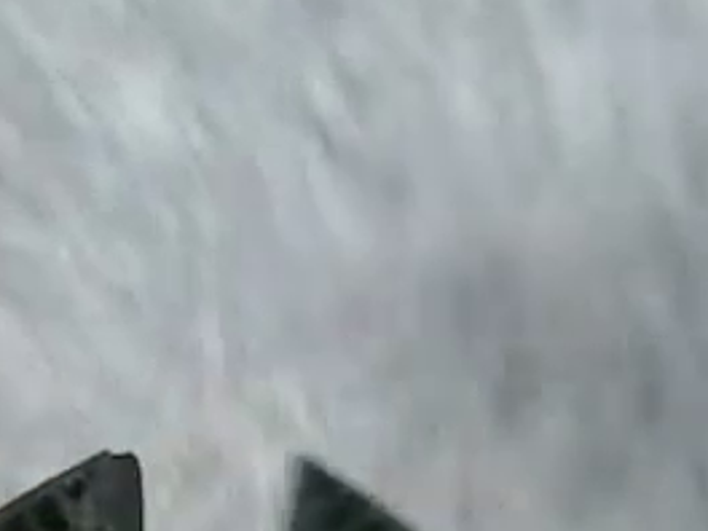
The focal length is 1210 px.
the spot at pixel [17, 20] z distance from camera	173 millimeters.
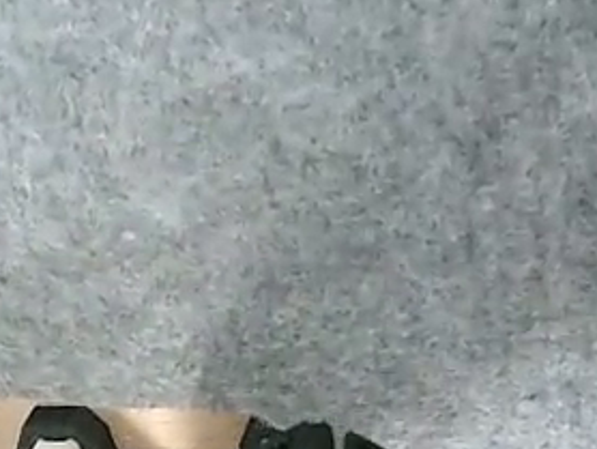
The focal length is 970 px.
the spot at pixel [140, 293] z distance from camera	203 millimeters.
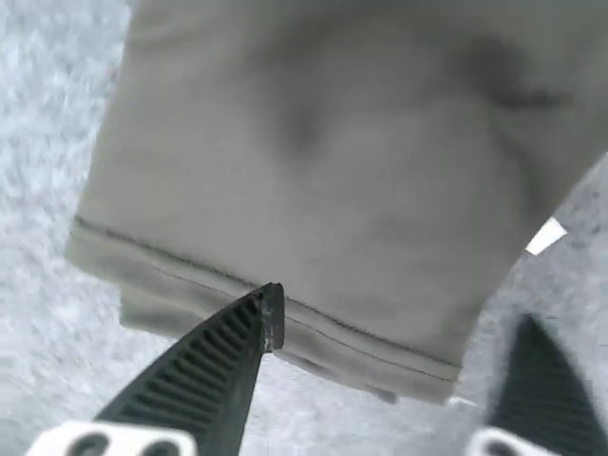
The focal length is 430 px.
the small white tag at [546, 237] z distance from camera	182 millimeters.
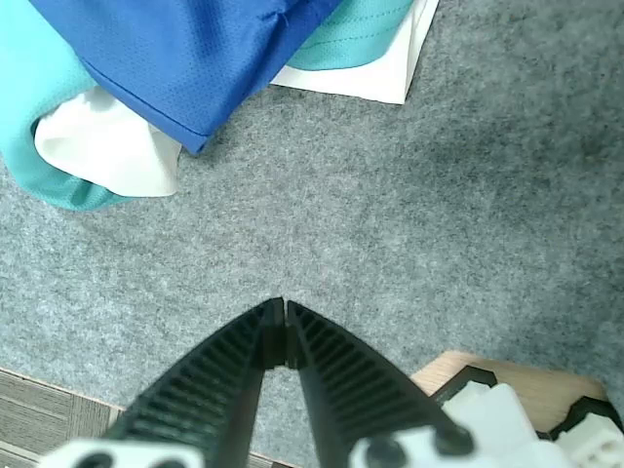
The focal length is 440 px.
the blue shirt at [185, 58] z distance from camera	140 millimeters.
